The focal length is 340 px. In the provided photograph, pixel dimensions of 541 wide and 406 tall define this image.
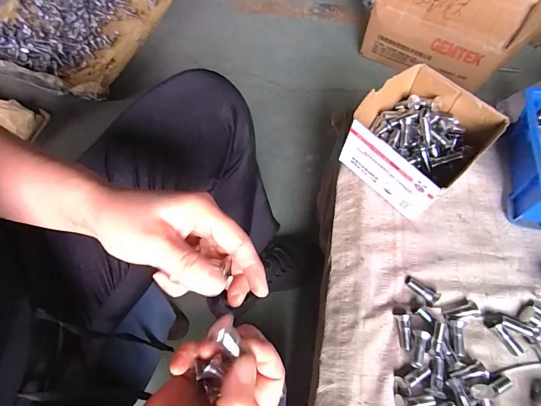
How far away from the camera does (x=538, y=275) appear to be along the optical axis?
40.1 cm

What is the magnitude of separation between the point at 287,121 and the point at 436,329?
26.86 inches

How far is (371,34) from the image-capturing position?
971mm

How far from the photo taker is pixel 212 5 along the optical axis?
1.155 metres

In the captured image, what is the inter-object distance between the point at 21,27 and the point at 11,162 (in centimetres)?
112.7

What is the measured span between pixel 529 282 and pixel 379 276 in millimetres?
177

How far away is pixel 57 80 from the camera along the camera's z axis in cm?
91.9

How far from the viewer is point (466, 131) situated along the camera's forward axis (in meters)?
0.451

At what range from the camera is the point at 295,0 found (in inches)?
47.47

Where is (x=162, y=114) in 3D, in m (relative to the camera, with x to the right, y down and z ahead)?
(-0.122, -0.100, 0.383)

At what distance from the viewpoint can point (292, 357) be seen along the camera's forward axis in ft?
2.052

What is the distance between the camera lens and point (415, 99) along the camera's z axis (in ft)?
1.522

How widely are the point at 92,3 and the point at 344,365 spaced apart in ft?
4.345

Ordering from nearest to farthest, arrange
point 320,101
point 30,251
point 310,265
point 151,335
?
point 30,251 < point 151,335 < point 310,265 < point 320,101

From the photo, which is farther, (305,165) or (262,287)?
(305,165)

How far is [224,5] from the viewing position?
115.9cm

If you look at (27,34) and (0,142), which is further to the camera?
(27,34)

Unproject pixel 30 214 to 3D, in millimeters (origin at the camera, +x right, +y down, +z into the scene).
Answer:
(-179, 8, 253)

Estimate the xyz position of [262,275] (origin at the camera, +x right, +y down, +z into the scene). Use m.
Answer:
(-0.006, 0.051, 0.238)

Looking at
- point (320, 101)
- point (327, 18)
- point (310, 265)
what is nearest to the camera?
point (310, 265)

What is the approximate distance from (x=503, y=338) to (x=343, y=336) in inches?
6.74

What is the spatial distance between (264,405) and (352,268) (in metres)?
0.211

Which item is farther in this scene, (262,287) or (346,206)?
(346,206)
